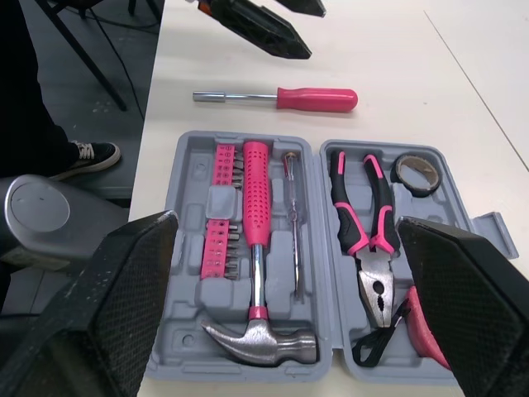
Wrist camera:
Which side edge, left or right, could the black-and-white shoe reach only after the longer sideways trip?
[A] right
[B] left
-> A
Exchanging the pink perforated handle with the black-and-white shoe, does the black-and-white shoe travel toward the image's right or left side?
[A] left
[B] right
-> B
